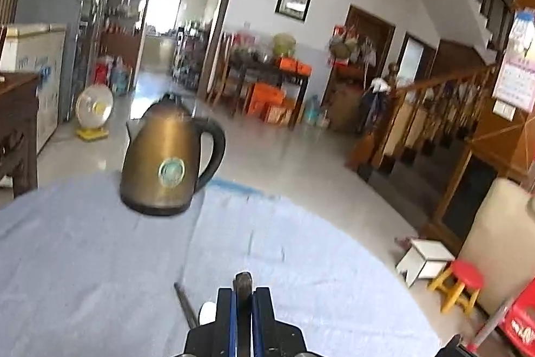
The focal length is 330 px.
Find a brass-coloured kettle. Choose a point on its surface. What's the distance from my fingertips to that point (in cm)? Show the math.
Where the fingertips would meet: at (236, 298), depth ≈ 13.1 cm
Brass-coloured kettle: at (162, 159), depth ≈ 61.1 cm
Ahead = object depth − fingertip depth = 61.1 − 13.1 = 48.0 cm
Right of the fingertips ≈ -14.2 cm
Down from the fingertips ≈ -13.3 cm
Distance = √(ahead² + right² + down²) = √(48.0² + (-14.2)² + (-13.3)²) = 51.8 cm
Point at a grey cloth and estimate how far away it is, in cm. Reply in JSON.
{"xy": [56, 291], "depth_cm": 42.0}
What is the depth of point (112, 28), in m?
3.739
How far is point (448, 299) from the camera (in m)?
1.537
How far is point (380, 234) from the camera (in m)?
2.222
